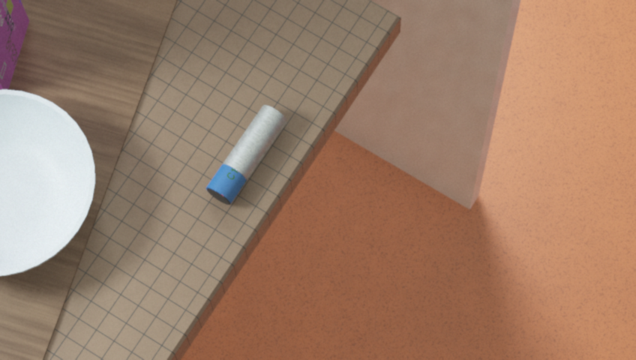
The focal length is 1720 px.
Judging by eye, the battery @ (246, 154) is 41.7 inches from the camera.
In this photo, of the spot at pixel (62, 117) and the spot at pixel (407, 235), the more distant one is the spot at pixel (407, 235).
The spot at pixel (155, 132) lies at roughly 42.7 inches from the camera.
